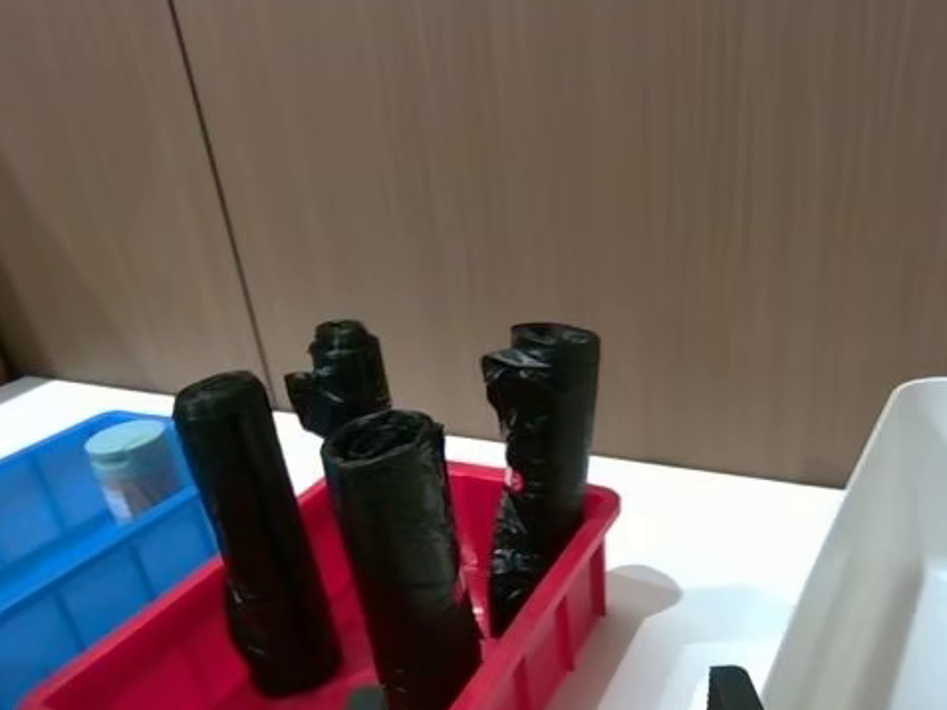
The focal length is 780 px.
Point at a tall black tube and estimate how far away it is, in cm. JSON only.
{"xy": [276, 601], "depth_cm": 37.2}
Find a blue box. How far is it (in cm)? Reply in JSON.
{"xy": [14, 564], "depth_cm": 53.1}
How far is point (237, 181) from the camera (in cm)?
65.4
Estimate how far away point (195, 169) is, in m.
0.67
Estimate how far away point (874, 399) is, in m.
0.50
